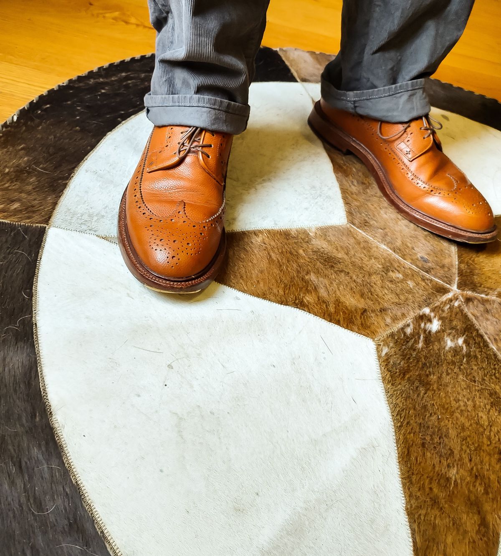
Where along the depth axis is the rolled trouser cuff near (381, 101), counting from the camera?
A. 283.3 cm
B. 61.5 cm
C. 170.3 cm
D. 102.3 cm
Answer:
B
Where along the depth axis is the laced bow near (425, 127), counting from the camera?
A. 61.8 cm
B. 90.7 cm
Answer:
A
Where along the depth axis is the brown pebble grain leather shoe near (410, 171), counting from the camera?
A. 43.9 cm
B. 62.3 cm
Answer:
B
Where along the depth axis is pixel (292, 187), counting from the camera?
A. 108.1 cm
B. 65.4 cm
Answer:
B
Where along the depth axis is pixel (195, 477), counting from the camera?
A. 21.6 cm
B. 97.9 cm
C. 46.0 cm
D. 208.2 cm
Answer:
C
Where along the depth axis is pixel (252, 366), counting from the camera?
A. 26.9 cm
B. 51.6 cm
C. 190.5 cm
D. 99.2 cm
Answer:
B
